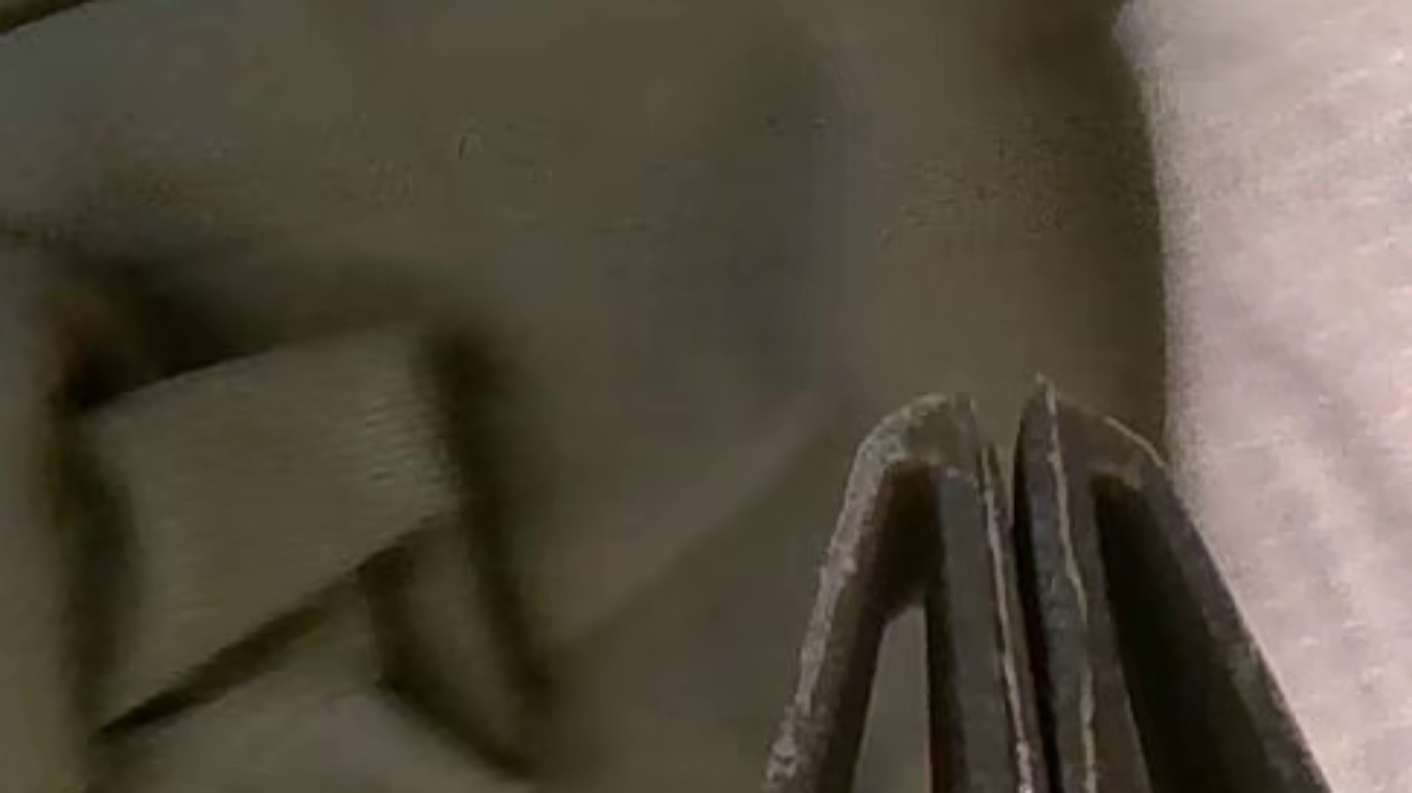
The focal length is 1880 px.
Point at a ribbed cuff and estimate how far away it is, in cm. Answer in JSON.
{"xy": [251, 480], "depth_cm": 23.7}
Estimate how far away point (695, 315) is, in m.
0.234
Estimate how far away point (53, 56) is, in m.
0.243
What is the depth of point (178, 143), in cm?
24.1
